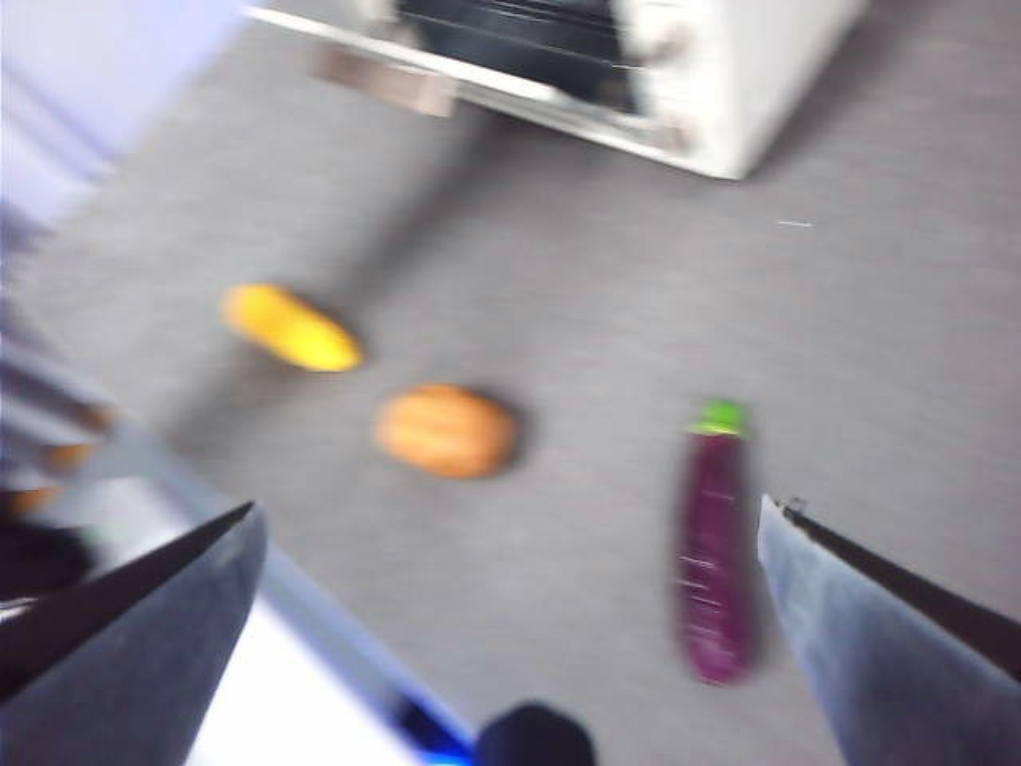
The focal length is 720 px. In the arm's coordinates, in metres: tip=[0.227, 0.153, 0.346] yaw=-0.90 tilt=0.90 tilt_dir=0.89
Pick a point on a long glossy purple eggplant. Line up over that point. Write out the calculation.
Long glossy purple eggplant: pixel (713, 613)
Going straight down, the gripper lands at: (672, 694)
Gap right in the picture ≈ 0.028 m
Gap up in the picture ≈ 0.037 m
Picture right, in the arm's axes = (cos(yaw), sin(yaw)) = (cos(-0.90), sin(-0.90)) = (0.622, -0.783)
Picture up, in the arm's axes = (-sin(yaw), cos(yaw)) = (0.783, 0.622)
Move = gap right * picture right + gap up * picture up = 0.028 * (0.622, -0.783) + 0.037 * (0.783, 0.622) = (0.046, 0.001) m
Goal = tip + move = (0.227, 0.153) + (0.046, 0.001) = (0.273, 0.154) m
Length of the move = sqrt(0.046^2 + 0.001^2) = 0.046 m
Already lined up (within 0.02 m)? 0.046 >= 0.02, so no
